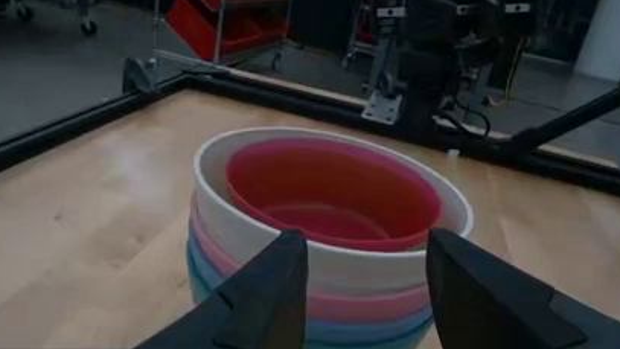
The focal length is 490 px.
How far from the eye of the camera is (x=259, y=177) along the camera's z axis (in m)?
0.302

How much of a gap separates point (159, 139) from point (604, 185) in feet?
2.016

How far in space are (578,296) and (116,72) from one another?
3.272 m

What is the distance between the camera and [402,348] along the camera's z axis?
9.51 inches

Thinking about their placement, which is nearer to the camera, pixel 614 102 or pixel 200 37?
pixel 614 102

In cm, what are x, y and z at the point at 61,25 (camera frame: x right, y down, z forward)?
(-204.9, -123.4, 409.2)

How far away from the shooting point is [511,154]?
71.8cm

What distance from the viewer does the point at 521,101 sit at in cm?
428.3

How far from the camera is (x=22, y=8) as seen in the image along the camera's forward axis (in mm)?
3952

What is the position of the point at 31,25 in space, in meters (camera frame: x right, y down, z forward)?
(-2.192, -1.176, 3.902)

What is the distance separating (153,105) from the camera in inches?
26.79

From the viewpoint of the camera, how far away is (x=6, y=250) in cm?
35.5

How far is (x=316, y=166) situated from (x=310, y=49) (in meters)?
4.606

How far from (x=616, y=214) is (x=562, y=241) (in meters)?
0.155

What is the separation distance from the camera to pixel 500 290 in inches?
2.96

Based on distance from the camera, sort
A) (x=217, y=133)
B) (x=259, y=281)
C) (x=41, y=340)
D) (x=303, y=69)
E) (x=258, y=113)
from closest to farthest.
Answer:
(x=259, y=281) → (x=41, y=340) → (x=217, y=133) → (x=258, y=113) → (x=303, y=69)

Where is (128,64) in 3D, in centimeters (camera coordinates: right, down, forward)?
(-25.4, -15.4, 69.7)

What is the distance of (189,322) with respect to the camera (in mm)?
67

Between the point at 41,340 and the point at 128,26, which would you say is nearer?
the point at 41,340

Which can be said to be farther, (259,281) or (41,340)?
(41,340)

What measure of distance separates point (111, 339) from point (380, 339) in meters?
0.168

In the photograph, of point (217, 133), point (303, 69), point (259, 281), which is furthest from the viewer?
point (303, 69)

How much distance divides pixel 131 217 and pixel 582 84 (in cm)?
574.5
